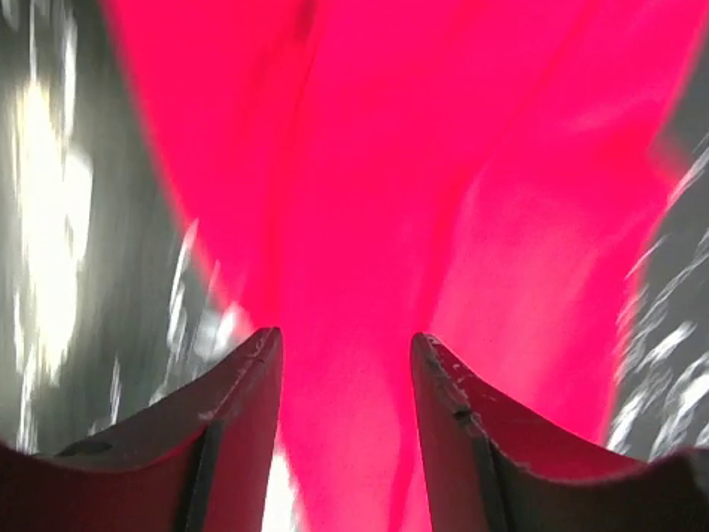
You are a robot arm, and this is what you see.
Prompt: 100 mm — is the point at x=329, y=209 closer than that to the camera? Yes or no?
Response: No.

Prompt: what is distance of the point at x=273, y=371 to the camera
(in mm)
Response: 139 mm.

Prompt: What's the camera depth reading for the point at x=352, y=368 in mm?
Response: 267 mm.

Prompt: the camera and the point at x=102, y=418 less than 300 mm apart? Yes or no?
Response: Yes.

